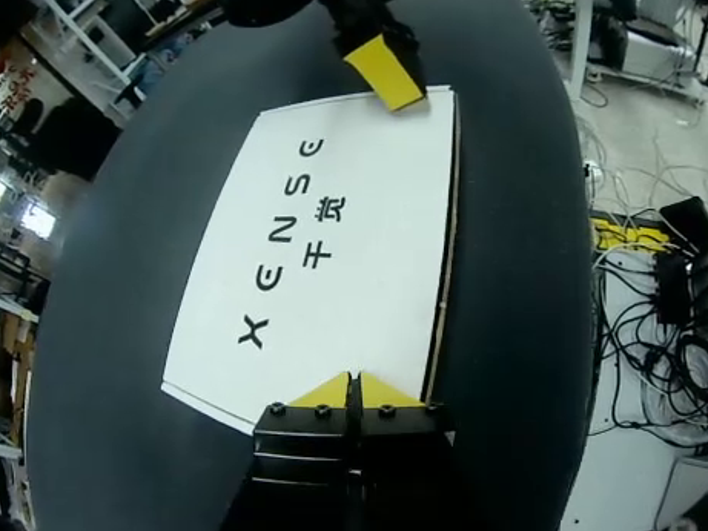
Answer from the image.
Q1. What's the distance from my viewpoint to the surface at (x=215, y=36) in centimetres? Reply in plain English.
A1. 52.6 centimetres, roughly.

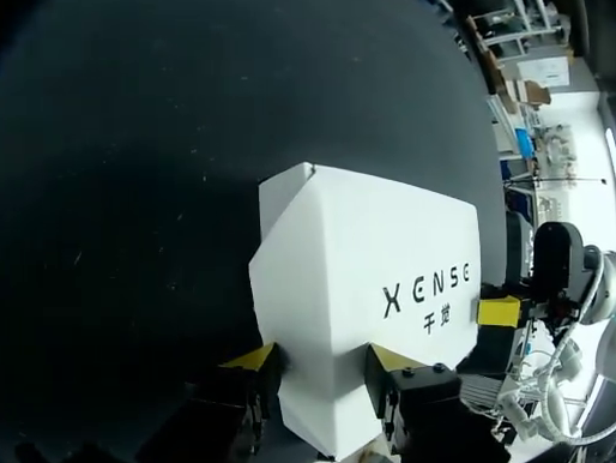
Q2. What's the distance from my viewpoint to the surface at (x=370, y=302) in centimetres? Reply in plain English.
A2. 10.8 centimetres, roughly.

